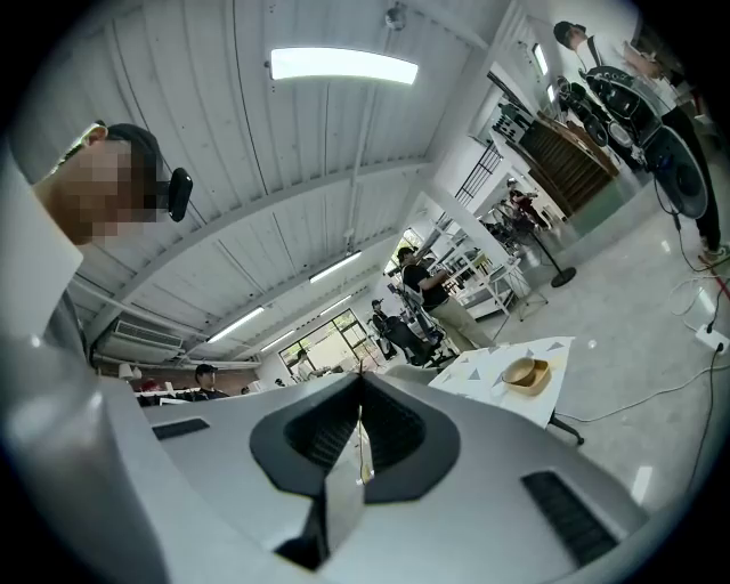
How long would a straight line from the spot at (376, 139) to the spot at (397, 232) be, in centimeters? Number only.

259

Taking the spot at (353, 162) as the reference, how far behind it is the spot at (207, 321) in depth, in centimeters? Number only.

61

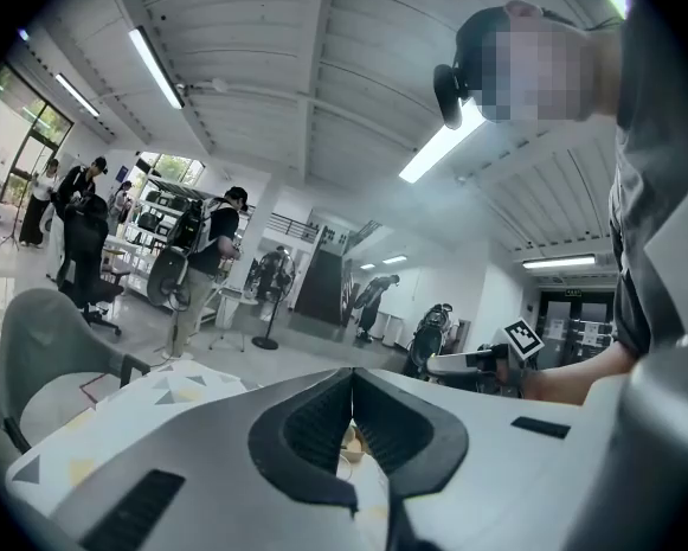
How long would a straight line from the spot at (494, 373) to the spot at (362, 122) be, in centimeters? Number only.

218

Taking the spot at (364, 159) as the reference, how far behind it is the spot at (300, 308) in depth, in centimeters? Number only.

268

